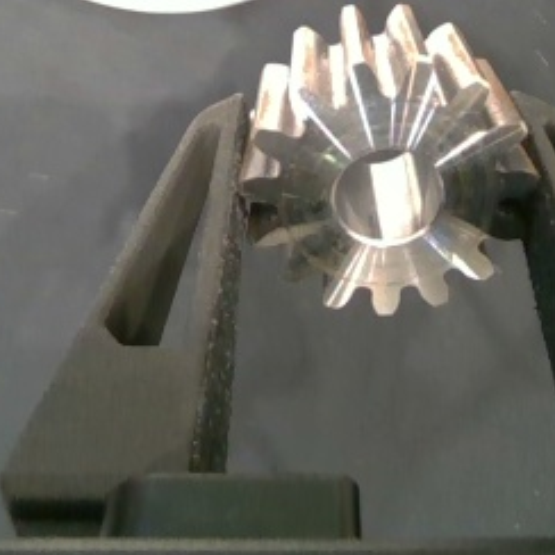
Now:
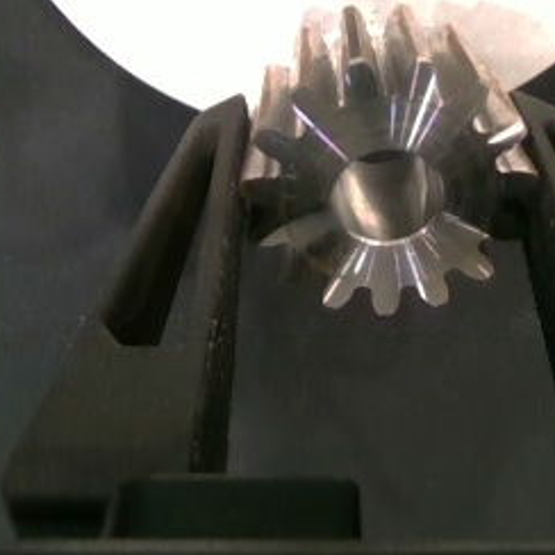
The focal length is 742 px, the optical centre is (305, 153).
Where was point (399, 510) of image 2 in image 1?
[309, 366]
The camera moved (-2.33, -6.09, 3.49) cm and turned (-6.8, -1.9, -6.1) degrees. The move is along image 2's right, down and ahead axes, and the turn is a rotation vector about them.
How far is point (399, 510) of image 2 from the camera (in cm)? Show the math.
In image 1: (309, 366)
Lens distortion: small
Without the rotation = (309, 366) rotated by (6.8, 1.9, 6.1) degrees = (316, 274)
Parallax in y = 274 - 510 = -236 px
Pixels from centre = 274 - 153 = 121 px
Depth = (focal length · move down - pixels from centre · move ahead) / parallax = (742 · (-6.09) - 121 · 3.49) / (-236) = (-4518.78 - 422.29) / (-236) = -4941.07 / (-236) = 20.9 cm
